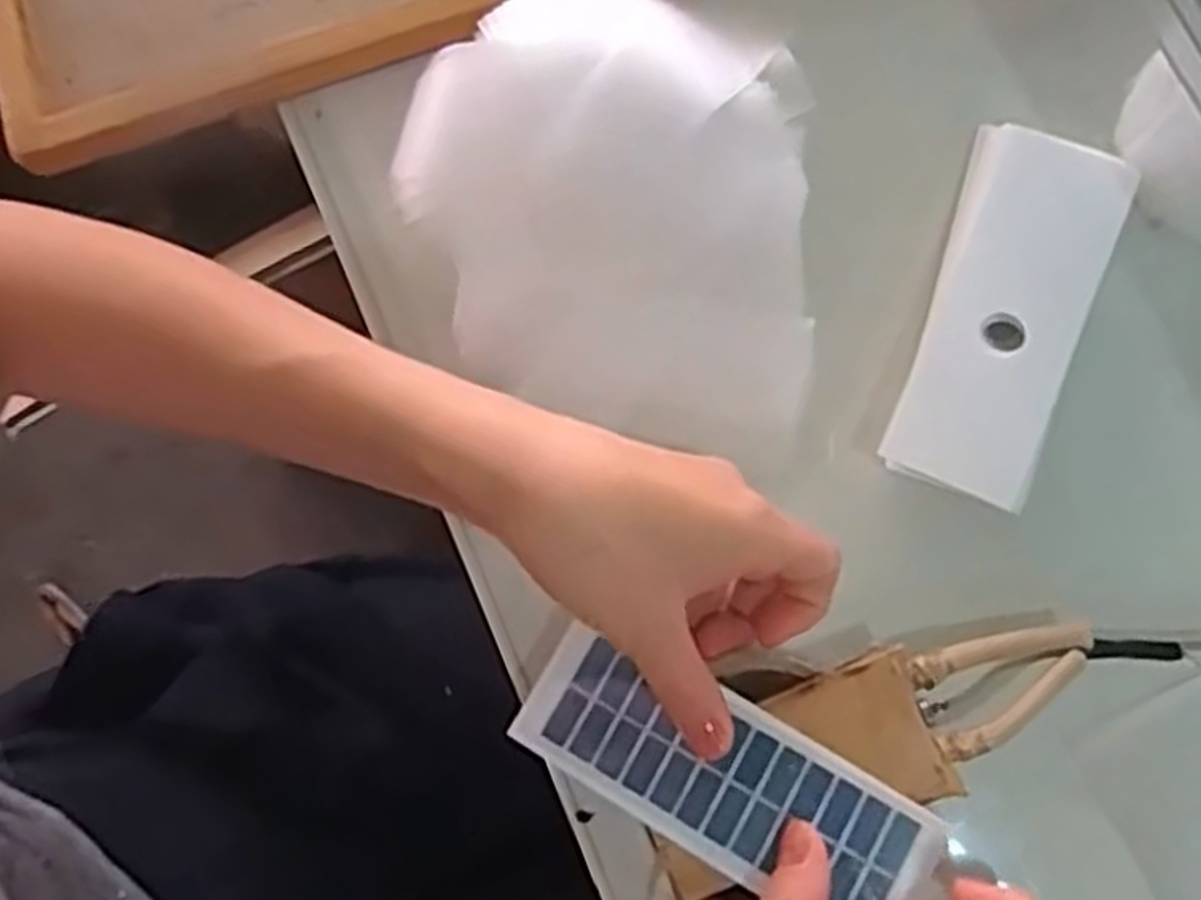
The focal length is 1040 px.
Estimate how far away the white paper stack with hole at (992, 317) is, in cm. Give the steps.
Endpoints: (1063, 138), (945, 488)
True span: about 14.5 cm
Span in the image = sqrt((1063 - 945)^2 + (488 - 138)^2) = 369 px
Distance from the camera = focal length * true span / span in the image = 1040 * 14.5 / 369 = 40.9 cm
